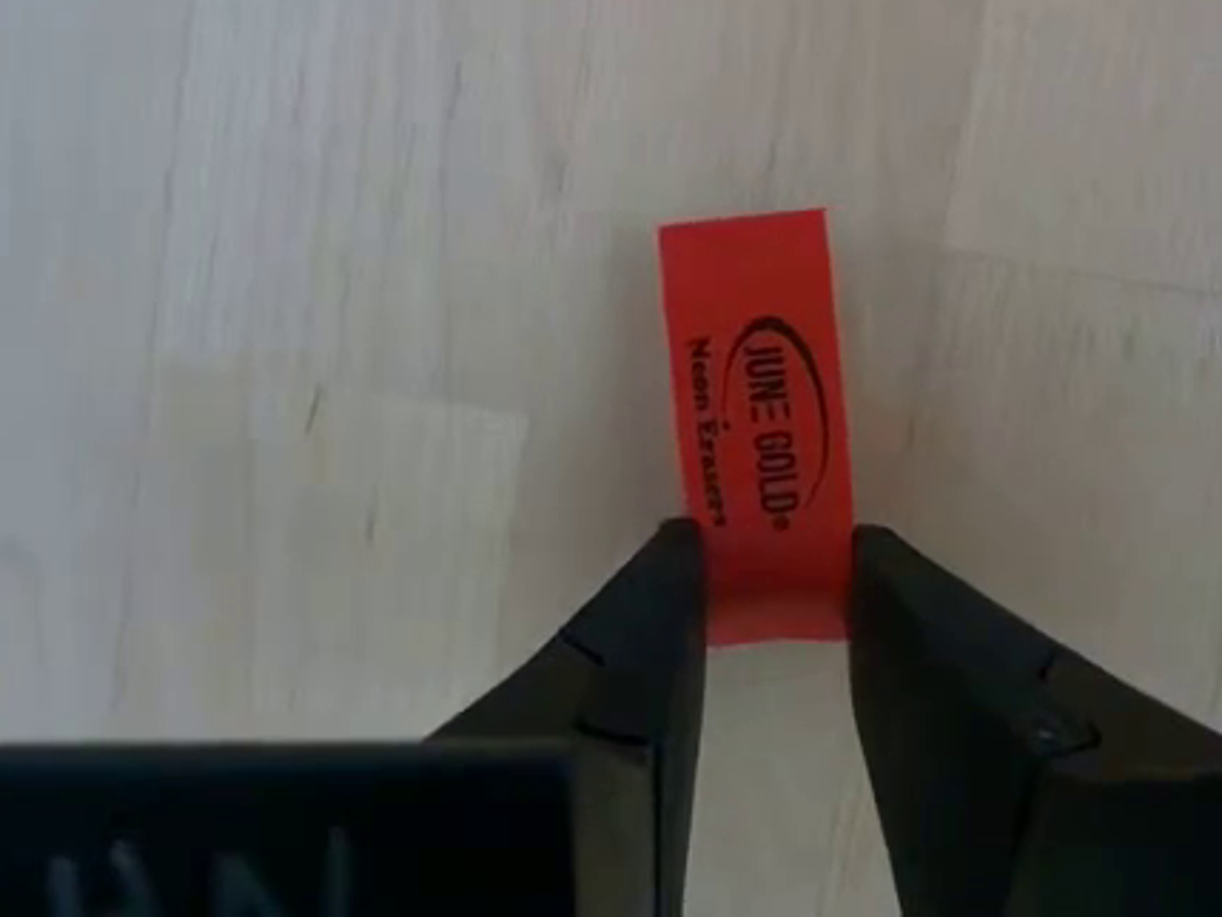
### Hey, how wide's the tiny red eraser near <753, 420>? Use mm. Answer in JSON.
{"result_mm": 19}

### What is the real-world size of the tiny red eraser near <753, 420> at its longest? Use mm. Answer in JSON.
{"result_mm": 48}

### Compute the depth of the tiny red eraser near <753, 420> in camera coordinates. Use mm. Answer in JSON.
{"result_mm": 103}

